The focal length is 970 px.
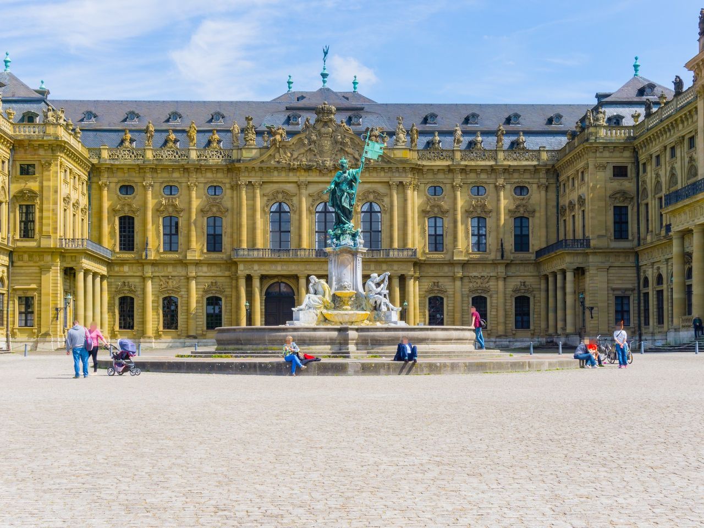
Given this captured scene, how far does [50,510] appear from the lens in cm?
902

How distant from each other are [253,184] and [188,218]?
5.73 meters

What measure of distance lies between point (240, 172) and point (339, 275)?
3564 cm

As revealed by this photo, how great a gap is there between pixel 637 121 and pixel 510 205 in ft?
40.5

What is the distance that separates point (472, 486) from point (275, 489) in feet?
6.72

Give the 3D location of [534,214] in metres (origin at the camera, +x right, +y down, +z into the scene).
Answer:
(14.19, -3.83, 75.12)

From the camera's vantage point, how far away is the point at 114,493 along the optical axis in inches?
385

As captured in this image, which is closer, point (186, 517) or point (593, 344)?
point (186, 517)

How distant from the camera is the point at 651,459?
1151 centimetres

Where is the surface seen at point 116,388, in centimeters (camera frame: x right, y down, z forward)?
(-564, 297, 2311)

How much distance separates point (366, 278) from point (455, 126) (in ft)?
49.5

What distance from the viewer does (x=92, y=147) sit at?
7525cm

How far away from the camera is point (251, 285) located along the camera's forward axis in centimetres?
7225

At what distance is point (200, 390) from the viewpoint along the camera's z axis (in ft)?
72.5

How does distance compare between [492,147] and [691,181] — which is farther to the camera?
[492,147]

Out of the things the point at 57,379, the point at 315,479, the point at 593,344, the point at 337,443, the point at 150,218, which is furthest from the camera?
the point at 150,218

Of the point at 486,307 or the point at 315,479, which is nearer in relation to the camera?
the point at 315,479

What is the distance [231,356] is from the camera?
33.3m

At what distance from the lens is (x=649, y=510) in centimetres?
891

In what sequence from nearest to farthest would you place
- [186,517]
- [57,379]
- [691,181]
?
1. [186,517]
2. [57,379]
3. [691,181]

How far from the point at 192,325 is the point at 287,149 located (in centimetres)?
1521

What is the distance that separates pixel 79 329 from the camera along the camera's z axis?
27.2 meters

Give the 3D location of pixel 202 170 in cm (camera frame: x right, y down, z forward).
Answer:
(-1142, -715, 7356)
